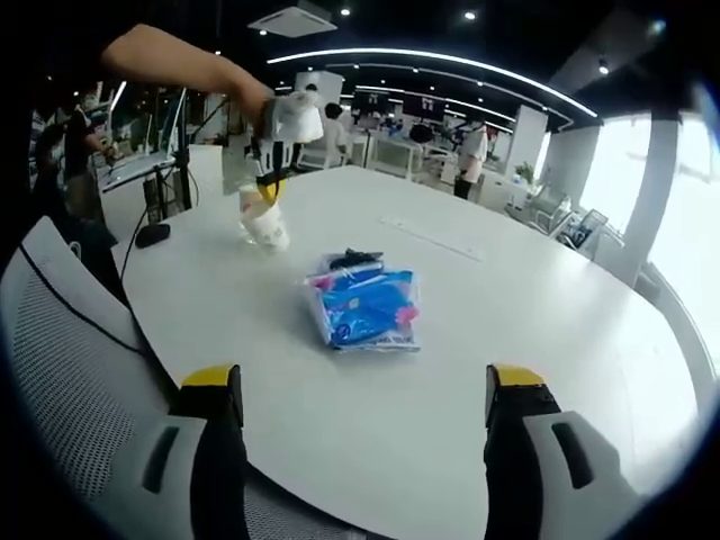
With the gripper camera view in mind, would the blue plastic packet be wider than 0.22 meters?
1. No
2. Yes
1. No
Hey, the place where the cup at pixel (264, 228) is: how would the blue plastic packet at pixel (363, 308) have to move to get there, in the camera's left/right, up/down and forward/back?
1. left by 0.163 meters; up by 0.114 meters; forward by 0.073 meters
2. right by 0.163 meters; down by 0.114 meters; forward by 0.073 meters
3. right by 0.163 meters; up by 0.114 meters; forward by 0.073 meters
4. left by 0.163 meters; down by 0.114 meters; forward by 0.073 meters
1. left by 0.163 meters; up by 0.114 meters; forward by 0.073 meters
